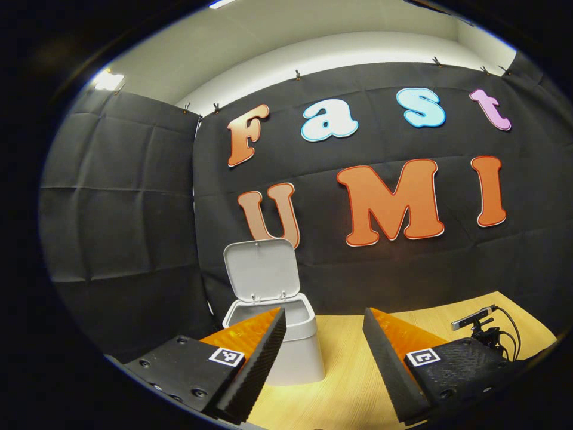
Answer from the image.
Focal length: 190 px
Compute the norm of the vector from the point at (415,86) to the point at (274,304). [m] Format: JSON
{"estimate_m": 1.121}
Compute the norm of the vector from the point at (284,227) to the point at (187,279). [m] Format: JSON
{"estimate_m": 0.630}
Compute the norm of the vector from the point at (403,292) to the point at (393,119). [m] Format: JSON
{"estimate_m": 0.808}
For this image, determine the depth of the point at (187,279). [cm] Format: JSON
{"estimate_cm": 88.1}
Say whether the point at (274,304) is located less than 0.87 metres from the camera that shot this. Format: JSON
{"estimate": true}
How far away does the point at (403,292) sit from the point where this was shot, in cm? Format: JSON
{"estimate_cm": 61.4}
